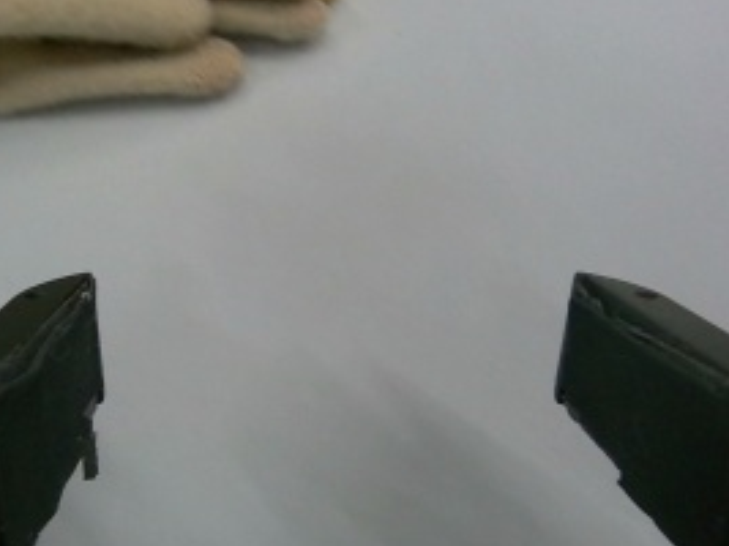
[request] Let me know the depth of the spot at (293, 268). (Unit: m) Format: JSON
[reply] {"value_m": 0.155}
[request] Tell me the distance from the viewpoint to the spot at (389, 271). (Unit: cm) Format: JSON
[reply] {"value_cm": 15.7}
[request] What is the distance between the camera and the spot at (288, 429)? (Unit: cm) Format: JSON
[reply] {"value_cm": 13.4}
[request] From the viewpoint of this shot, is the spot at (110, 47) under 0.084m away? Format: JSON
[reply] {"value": false}
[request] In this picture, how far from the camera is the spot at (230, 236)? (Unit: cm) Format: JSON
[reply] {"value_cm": 15.8}
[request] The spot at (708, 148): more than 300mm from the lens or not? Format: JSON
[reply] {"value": false}
